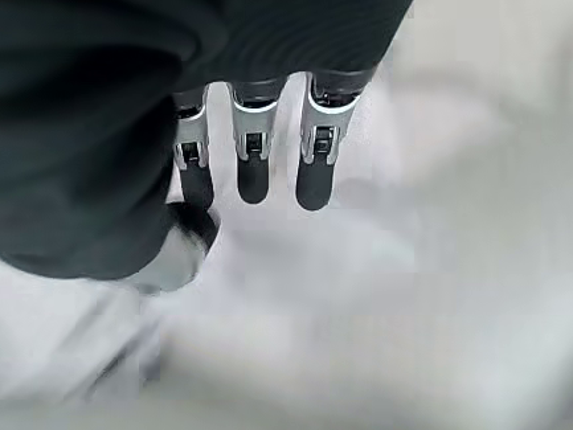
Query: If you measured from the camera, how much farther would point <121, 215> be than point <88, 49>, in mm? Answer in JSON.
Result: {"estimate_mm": 27}
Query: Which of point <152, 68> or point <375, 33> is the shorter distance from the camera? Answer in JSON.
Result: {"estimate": "point <152, 68>"}
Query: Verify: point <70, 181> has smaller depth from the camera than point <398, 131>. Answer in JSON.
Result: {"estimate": true}
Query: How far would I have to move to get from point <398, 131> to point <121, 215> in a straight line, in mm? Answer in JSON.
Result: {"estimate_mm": 198}
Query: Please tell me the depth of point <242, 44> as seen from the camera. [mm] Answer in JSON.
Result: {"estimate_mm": 78}
